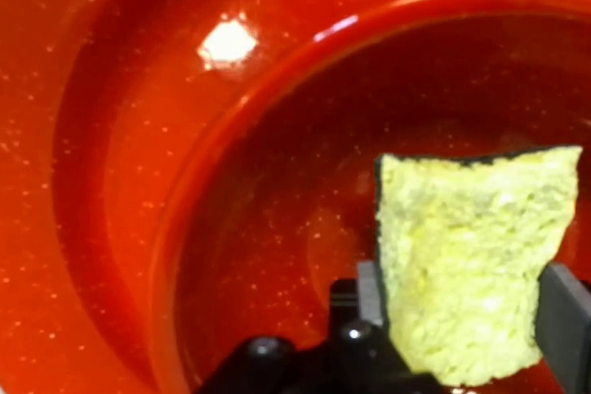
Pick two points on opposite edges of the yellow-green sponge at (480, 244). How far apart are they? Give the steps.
Physical span ≈ 6.2 cm
Edge pixels: (477, 160), (486, 383)
Span in the image = √((486 - 477)² + (383 - 160)²) = 223 px
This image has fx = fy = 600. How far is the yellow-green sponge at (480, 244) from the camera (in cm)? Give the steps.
Distance from the camera = focal length × physical span / span in the image = 600 × 6.2 / 223 = 16.7 cm
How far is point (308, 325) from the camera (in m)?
0.201
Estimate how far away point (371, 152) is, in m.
0.185
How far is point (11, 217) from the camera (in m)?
0.174
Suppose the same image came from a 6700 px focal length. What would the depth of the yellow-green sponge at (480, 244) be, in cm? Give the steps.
Distance from the camera = focal length × physical span / span in the image = 6700 × 6.2 / 223 = 186.3 cm
